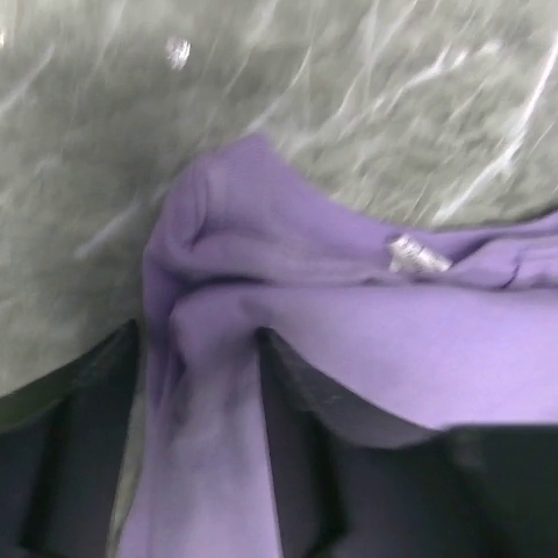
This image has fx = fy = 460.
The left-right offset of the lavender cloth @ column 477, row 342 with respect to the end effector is 4.6 inches right.
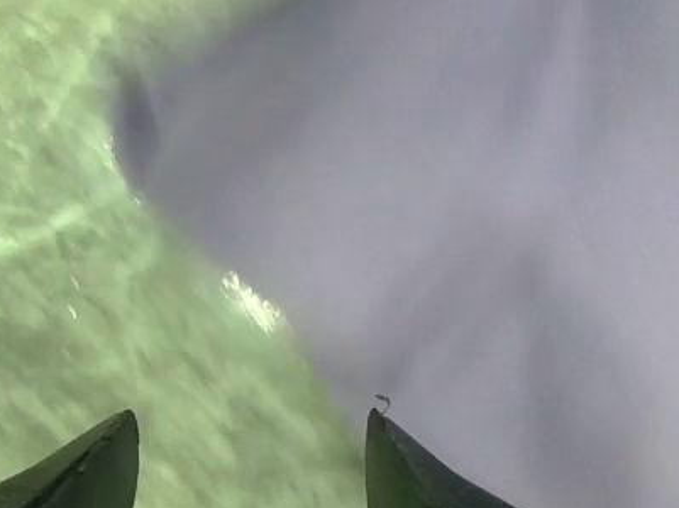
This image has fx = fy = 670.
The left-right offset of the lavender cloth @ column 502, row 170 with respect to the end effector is 2.9 inches right.
